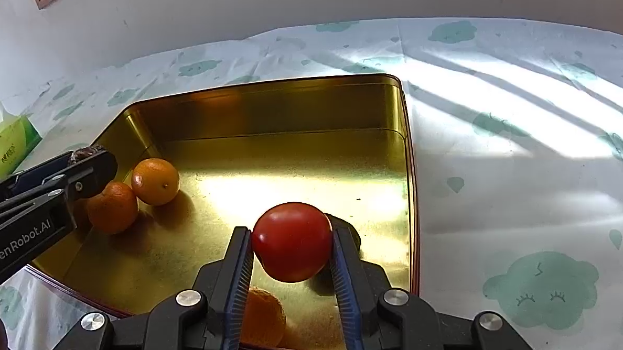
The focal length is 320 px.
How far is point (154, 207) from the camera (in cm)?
23.0
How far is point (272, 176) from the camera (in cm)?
22.7
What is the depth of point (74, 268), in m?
0.196
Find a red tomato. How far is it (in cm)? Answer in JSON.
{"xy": [291, 237], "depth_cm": 11.0}
